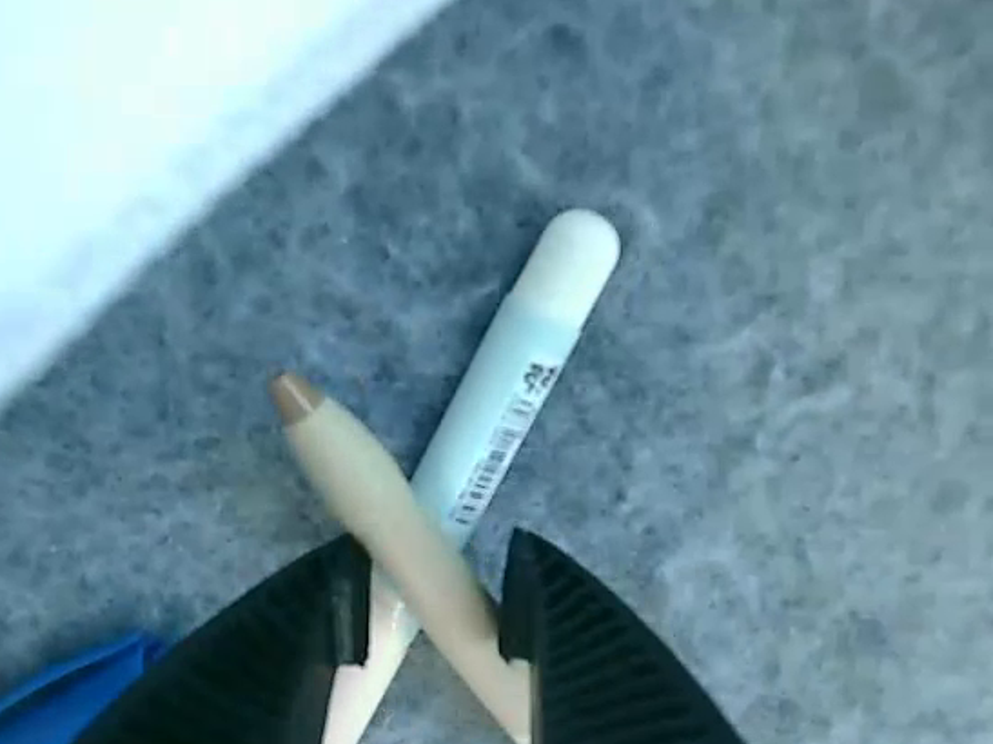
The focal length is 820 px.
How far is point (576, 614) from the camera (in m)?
0.11
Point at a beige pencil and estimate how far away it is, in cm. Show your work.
Location: (378, 487)
Edges: (386, 574), (442, 532)
Apparent size = sqrt((442 - 386)**2 + (574 - 532)**2) = 70 px
Actual size ~ 1.1 cm
Depth = focal length * actual size / apparent size = 820 * 1.1 / 70 = 12.9 cm
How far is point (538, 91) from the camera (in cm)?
11.8
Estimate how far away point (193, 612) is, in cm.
14.0
